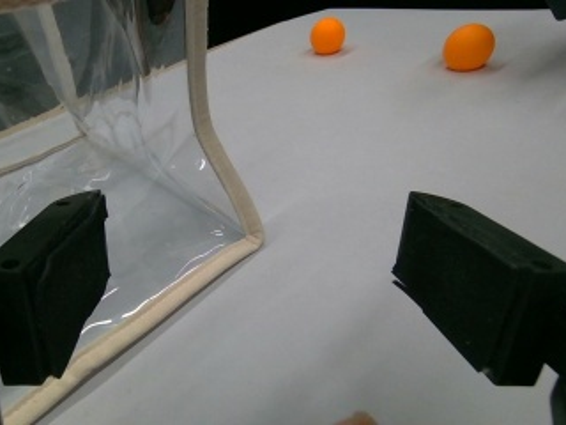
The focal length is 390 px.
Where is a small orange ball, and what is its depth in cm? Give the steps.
Position in the image: (329, 30)
Endpoints: (310, 36), (344, 36)
Apparent size = 344 - 310 = 34 px
True size ≈ 3.8 cm
Distance from the camera = focal length × true size / apparent size = 390 × 3.8 / 34 = 43.6 cm
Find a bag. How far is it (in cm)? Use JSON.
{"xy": [29, 101], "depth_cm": 41.1}
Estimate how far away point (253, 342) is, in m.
0.165
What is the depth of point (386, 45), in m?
0.465
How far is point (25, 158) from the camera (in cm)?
34.9
